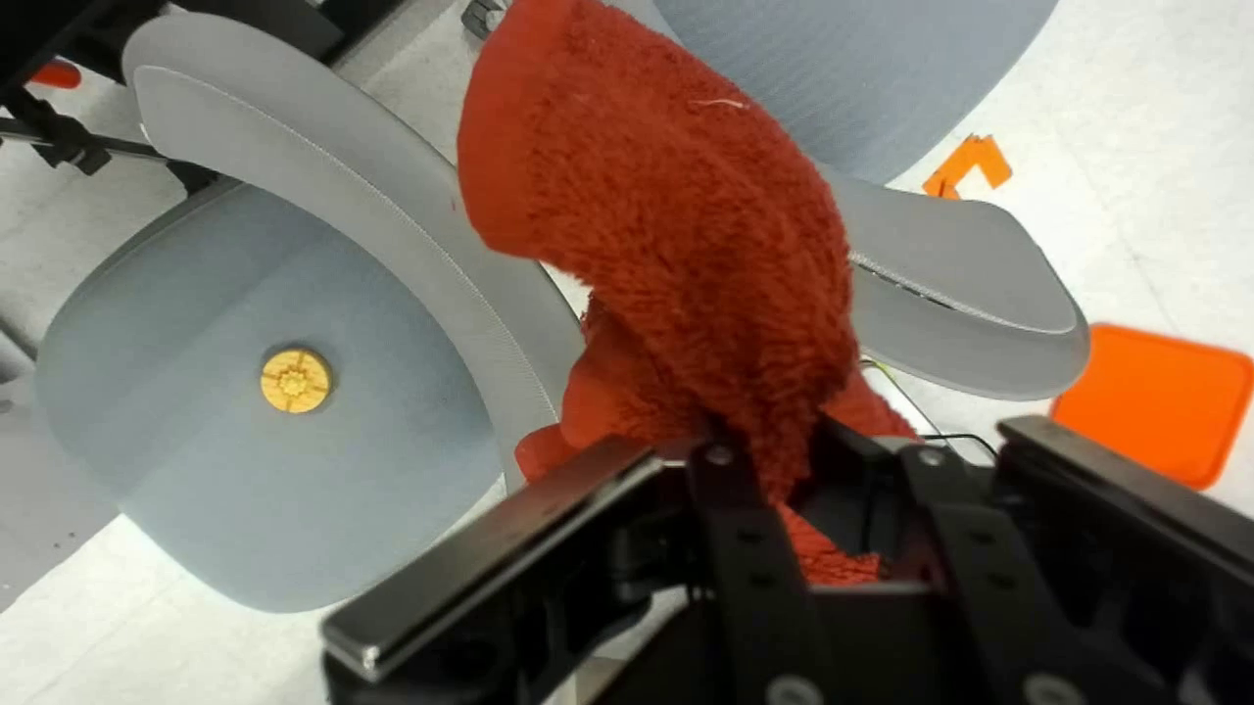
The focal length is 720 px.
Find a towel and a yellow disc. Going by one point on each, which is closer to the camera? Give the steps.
Towel: pixel (638, 177), depth: about 15.2 cm
Yellow disc: pixel (294, 373), depth: about 79.1 cm
Depths: 15.2 < 79.1
Answer: towel
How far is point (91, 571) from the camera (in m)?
1.27
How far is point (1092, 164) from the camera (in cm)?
130.2
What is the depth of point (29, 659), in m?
1.29
